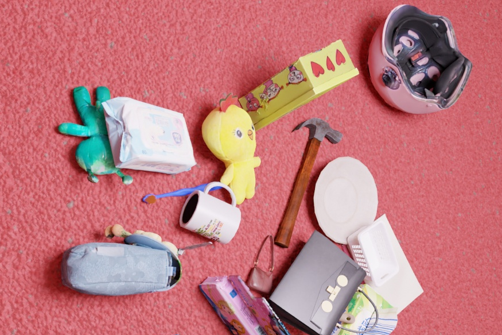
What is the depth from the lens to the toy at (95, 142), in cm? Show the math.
Opposite edges: (74, 88), (98, 181)
Actual size parallel to the image plane ≈ 16.6 cm
Size in pixels = √((98 − 74)² + (181 − 88)²) = 96 px
Focal length ≈ 530 px
Depth = focal length × actual size ÷ size in pixels = 530 × 16.6 ÷ 96 = 91.6 cm
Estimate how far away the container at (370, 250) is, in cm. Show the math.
Opposite edges: (363, 227), (390, 279)
Actual size parallel to the image plane ≈ 12.7 cm
Size in pixels = √((390 − 363)² + (279 − 227)²) = 59 px
Depth = focal length × actual size ÷ size in pixels = 530 × 12.7 ÷ 59 = 114.1 cm
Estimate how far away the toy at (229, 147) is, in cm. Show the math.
Opposite edges: (217, 104), (253, 194)
Actual size parallel to the image plane ≈ 18.7 cm
Size in pixels = √((253 − 217)² + (194 − 104)²) = 97 px
Depth = focal length × actual size ÷ size in pixels = 530 × 18.7 ÷ 97 = 102.2 cm
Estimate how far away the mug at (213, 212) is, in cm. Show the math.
Opposite edges: (185, 201), (239, 224)
Actual size parallel to the image plane ≈ 11.0 cm
Size in pixels = √((239 − 185)² + (224 − 201)²) = 59 px
Depth = focal length × actual size ÷ size in pixels = 530 × 11.0 ÷ 59 = 98.8 cm
